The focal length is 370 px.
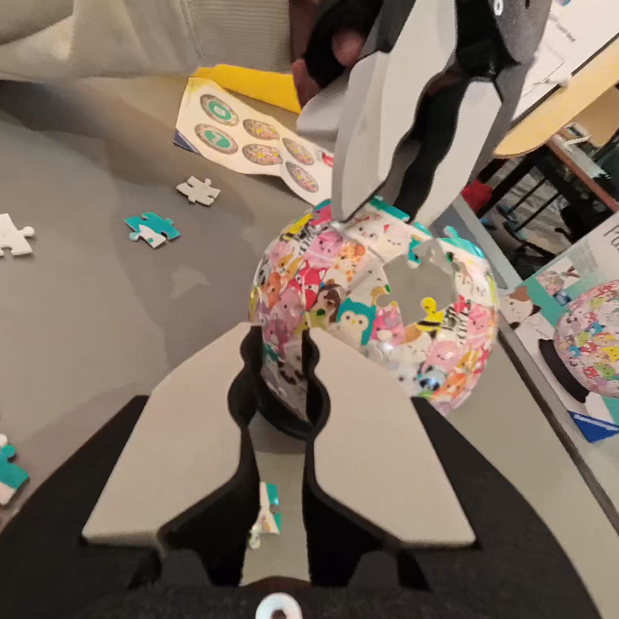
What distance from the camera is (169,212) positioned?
0.962 feet

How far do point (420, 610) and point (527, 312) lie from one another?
493mm

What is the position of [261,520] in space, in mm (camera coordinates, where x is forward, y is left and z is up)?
(173, 25, -107)

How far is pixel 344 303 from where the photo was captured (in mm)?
152

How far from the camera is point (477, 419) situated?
1.080 ft

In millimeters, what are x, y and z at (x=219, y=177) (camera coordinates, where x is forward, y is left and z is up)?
(360, 86, 117)

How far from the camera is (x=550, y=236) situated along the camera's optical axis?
3918mm

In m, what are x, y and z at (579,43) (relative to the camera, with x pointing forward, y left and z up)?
(0.438, -0.266, 0.258)

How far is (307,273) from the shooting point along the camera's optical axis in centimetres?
16.2

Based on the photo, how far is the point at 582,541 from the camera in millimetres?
297

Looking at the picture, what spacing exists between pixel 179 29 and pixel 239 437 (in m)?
0.250

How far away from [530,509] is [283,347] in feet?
0.372

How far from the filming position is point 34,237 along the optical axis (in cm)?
21.7

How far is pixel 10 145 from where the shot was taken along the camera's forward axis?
0.253m

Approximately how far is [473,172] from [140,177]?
24.0 cm

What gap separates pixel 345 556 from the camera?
66 mm
